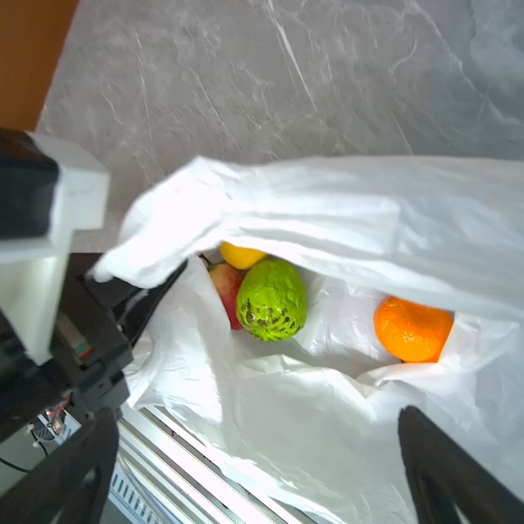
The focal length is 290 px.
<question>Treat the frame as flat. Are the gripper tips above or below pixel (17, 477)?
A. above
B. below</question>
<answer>A</answer>
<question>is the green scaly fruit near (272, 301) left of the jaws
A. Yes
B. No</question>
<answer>B</answer>
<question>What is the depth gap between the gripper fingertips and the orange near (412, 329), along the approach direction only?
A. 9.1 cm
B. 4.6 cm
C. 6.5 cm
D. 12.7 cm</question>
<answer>D</answer>
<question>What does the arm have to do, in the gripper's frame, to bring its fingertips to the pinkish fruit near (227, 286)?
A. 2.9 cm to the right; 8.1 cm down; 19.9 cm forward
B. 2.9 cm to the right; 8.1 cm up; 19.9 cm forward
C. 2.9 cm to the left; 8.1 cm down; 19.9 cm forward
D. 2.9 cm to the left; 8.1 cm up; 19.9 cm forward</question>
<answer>C</answer>
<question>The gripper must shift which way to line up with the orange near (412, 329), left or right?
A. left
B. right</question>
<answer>B</answer>
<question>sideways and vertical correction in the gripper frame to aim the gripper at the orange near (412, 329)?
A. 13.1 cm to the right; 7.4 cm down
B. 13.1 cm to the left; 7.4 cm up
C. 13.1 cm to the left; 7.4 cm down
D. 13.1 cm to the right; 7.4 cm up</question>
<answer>A</answer>
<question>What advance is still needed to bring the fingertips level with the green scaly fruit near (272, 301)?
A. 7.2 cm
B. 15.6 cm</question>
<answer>B</answer>
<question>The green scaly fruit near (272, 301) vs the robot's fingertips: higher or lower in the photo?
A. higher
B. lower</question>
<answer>A</answer>
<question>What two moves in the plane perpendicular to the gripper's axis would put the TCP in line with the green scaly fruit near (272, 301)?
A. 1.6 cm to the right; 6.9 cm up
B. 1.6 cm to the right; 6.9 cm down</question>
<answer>B</answer>
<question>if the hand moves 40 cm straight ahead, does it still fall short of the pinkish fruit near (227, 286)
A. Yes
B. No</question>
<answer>B</answer>
